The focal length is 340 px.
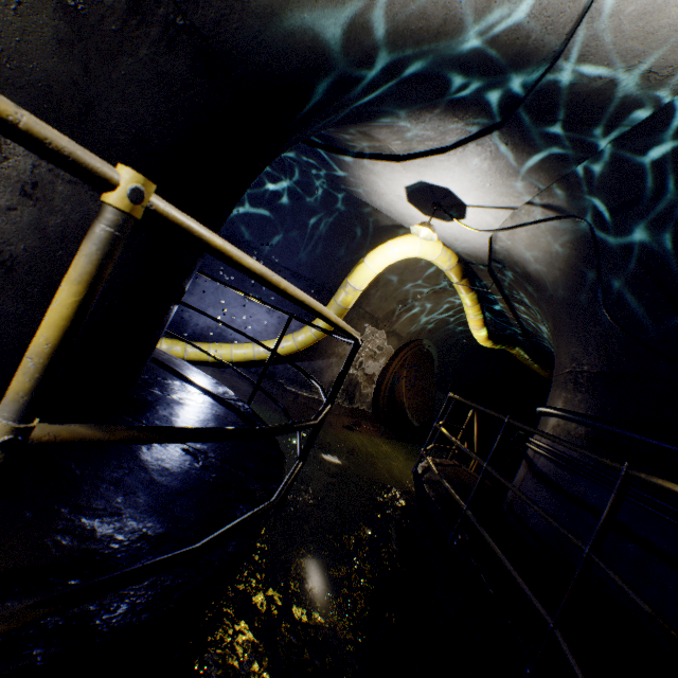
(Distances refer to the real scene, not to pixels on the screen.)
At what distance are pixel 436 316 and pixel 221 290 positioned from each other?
238 inches

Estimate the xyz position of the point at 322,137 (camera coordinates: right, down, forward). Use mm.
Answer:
(-242, -2970, 4988)

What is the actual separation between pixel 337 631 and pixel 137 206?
346 cm

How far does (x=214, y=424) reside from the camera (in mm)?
3086

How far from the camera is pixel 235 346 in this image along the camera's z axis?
736 centimetres

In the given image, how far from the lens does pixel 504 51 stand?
2.61 meters

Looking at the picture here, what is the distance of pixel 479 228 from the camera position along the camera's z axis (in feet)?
17.3

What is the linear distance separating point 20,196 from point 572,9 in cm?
343

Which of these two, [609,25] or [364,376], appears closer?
[609,25]

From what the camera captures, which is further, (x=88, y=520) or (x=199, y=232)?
(x=88, y=520)

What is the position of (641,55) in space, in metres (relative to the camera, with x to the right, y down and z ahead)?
(2.01, -1.88, 2.25)

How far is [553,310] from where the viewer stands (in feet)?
17.5

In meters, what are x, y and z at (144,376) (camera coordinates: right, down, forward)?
(-1.96, 0.38, 3.42)

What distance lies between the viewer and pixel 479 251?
6.04 metres

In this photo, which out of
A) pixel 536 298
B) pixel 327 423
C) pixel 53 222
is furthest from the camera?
pixel 327 423

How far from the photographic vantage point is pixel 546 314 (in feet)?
18.8

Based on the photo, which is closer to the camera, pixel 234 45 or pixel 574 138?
pixel 234 45

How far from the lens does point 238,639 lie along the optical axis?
2346 mm

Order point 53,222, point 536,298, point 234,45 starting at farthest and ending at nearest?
point 536,298
point 234,45
point 53,222

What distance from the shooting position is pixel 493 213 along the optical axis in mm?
4738

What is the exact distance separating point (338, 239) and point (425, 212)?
90.6 inches

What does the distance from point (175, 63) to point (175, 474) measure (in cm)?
225

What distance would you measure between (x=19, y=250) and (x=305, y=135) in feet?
7.85
